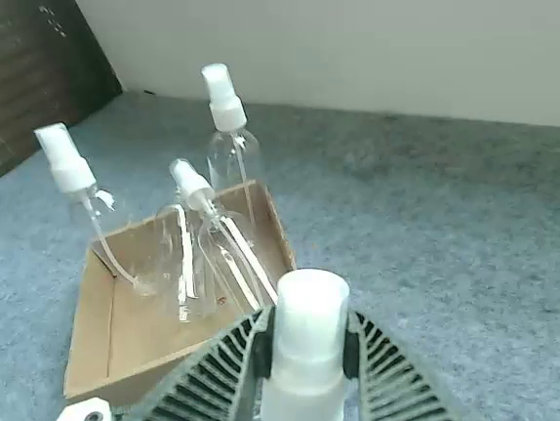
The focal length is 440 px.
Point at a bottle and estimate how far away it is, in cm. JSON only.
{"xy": [235, 163], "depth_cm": 33.6}
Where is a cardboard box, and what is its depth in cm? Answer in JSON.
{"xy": [129, 342], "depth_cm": 33.2}
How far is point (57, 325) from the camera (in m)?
0.36
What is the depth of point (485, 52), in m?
0.39
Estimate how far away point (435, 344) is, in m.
0.28
